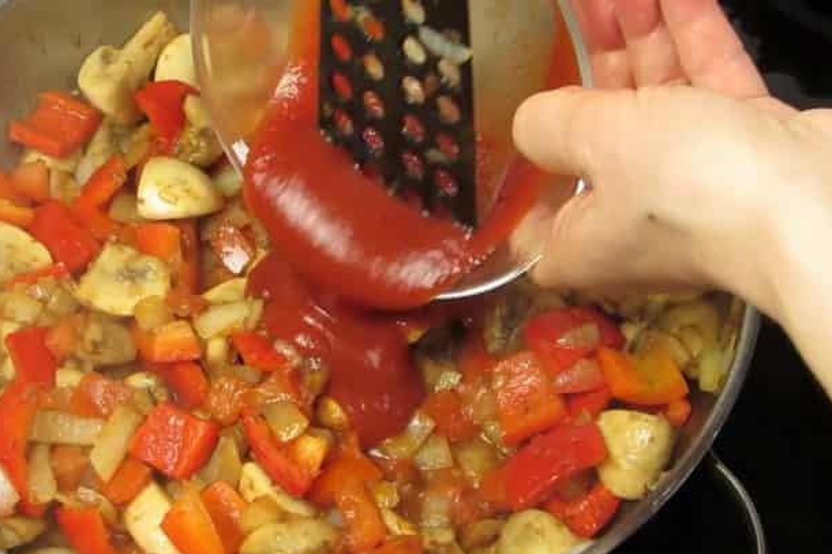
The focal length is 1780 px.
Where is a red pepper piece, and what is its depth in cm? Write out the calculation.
Pixel: (551, 463)
Endpoints: (503, 493), (599, 430)
Apparent size = √((599 - 503)² + (493 - 430)²) = 115 px
Actual size ≈ 3.2 cm
Distance = focal length × actual size / apparent size = 1780 × 3.2 / 115 = 49.5 cm
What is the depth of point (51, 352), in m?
0.523
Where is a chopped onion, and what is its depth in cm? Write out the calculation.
Pixel: (113, 441)
Endpoints: (98, 474), (130, 408)
Apparent size = √((130 - 98)² + (474 - 408)²) = 73 px
Actual size ≈ 2.0 cm
Distance = focal length × actual size / apparent size = 1780 × 2.0 / 73 = 48.8 cm
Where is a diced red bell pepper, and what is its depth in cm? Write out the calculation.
Pixel: (10, 433)
Endpoints: (15, 381), (22, 502)
Apparent size = √((22 - 15)² + (502 - 381)²) = 121 px
Actual size ≈ 3.4 cm
Distance = focal length × actual size / apparent size = 1780 × 3.4 / 121 = 50.0 cm
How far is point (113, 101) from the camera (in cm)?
55.8
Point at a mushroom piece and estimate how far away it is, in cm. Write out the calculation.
Pixel: (124, 70)
Endpoints: (94, 105), (167, 18)
Apparent size = √((167 - 94)² + (105 - 18)²) = 114 px
Actual size ≈ 3.6 cm
Distance = focal length × actual size / apparent size = 1780 × 3.6 / 114 = 56.2 cm
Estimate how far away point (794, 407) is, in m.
0.511
